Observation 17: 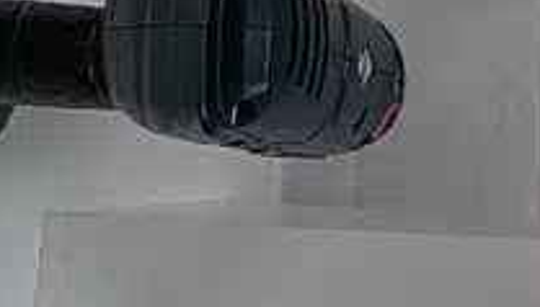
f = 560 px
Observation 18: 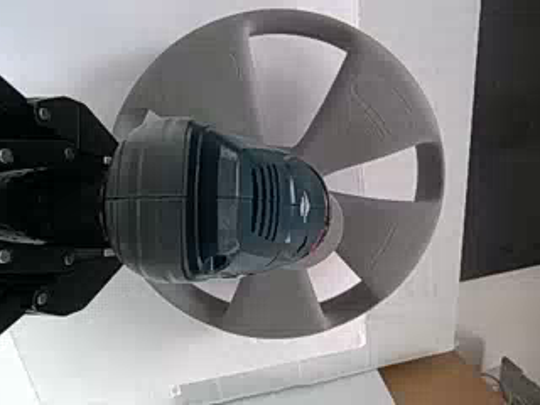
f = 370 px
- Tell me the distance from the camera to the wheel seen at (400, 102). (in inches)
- About 11.1 inches
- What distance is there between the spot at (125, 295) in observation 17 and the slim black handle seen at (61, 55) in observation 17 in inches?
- About 6.7 inches
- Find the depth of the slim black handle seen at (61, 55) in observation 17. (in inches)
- About 6.2 inches
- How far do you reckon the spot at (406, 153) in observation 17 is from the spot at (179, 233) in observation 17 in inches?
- About 24.2 inches
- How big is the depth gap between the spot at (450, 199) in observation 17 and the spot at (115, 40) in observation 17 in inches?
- About 28.2 inches
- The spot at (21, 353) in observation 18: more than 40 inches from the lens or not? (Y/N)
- N
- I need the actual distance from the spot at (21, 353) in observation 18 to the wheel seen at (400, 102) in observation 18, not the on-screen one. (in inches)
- About 17.7 inches
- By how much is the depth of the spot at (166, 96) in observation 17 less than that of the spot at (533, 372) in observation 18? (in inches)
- 55.6 inches
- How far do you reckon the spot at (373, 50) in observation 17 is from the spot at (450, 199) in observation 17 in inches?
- About 28.8 inches
